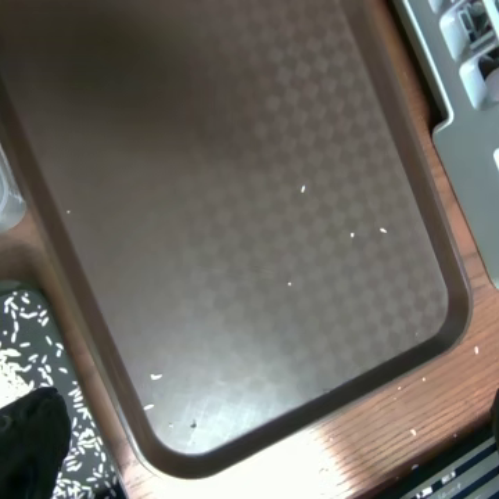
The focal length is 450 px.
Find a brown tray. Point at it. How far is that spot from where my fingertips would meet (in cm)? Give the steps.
Where the fingertips would meet: at (273, 409), depth ≈ 9.5 cm
Brown tray: at (201, 119), depth ≈ 34.7 cm
Ahead = object depth − fingertip depth = 34.7 − 9.5 = 25.2 cm
Right of the fingertips ≈ -5.8 cm
Down from the fingertips ≈ -13.4 cm
Total distance = √(ahead² + right² + down²) = √(25.2² + (-5.8)² + (-13.4)²) = 29.1 cm
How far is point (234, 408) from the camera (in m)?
0.346
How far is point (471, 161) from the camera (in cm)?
37.4
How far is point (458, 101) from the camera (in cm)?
36.0
